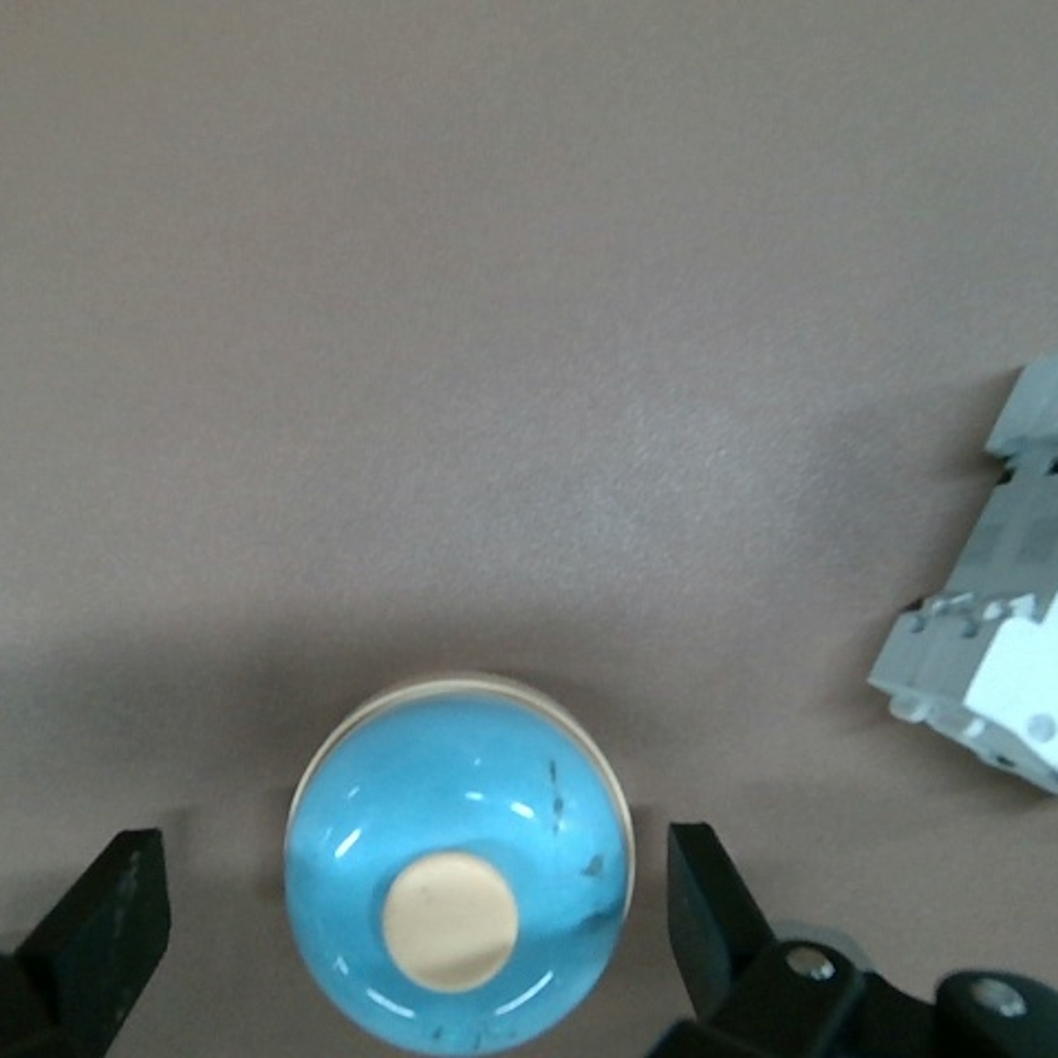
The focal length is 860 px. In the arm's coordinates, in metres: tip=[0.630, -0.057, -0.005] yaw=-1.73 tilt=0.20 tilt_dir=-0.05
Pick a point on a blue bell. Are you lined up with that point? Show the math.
Blue bell: pixel (461, 867)
Where the gripper would land: (415, 842)
Error right in the picture ~ 0.010 m
Error up in the picture ~ 0.006 m, ignoring height (the point only appears below the landing spot because of the viewpoint)
Picture right, in the arm's axes = (cos(yaw), sin(yaw)) = (cos(-1.73), sin(-1.73)) = (-0.159, -0.987)
Picture up, in the arm's axes = (-sin(yaw), cos(yaw)) = (0.987, -0.159)
Move = error right * picture right + error up * picture up = 0.010 * (-0.159, -0.987) + 0.006 * (0.987, -0.159) = (0.004, -0.011) m
New position = tip + move = (0.630, -0.057) + (0.004, -0.011) = (0.634, -0.068) m
Distance to move = sqrt(0.004**2 + (-0.011)**2) = 0.012 m
Lined up (within 0.02 m)? 0.012 < 0.02, so yes
